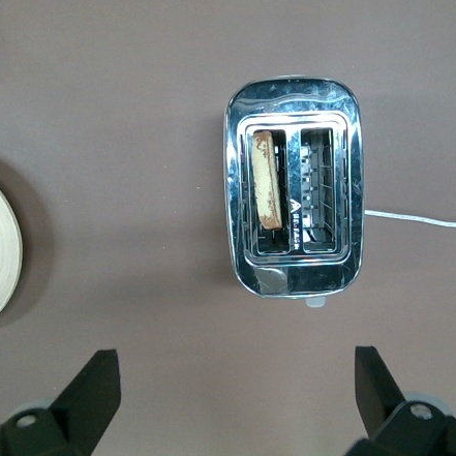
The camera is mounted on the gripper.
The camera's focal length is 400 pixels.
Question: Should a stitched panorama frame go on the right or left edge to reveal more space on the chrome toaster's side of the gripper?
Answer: right

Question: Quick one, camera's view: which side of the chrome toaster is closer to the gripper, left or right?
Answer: left

